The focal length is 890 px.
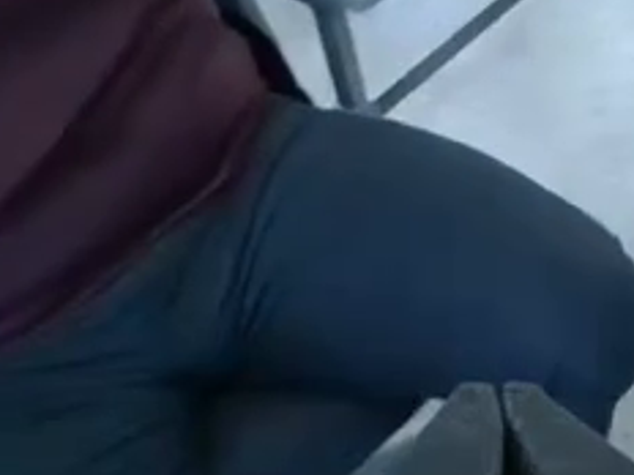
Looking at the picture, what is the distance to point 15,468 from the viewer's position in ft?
1.865

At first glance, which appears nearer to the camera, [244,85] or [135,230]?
[135,230]

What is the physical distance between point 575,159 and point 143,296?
3.967 feet

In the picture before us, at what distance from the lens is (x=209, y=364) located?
2.082ft

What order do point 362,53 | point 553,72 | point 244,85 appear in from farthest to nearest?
point 362,53, point 553,72, point 244,85

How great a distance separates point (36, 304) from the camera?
1.901 feet

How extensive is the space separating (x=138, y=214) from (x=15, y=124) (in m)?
0.105

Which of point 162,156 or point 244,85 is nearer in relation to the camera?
point 162,156

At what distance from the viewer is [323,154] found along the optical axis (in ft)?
2.195

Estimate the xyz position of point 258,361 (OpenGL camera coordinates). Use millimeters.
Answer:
(-41, -91, -653)

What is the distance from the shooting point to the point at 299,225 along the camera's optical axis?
640 millimetres

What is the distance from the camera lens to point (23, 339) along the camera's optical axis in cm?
58.8

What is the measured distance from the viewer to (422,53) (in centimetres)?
215.1

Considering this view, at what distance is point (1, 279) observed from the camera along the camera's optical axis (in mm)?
561

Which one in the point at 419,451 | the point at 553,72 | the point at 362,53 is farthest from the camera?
the point at 362,53

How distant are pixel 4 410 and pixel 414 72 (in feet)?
5.431

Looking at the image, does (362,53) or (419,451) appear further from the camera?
(362,53)

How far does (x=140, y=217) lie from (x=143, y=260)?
3.0 centimetres

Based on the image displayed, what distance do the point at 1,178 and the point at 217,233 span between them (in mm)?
154

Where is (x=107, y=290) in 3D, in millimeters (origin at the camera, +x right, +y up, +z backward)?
(-138, -36, -609)

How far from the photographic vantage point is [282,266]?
635mm

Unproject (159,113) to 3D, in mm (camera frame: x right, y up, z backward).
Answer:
(-102, 82, -606)

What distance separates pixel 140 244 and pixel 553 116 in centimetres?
131.7
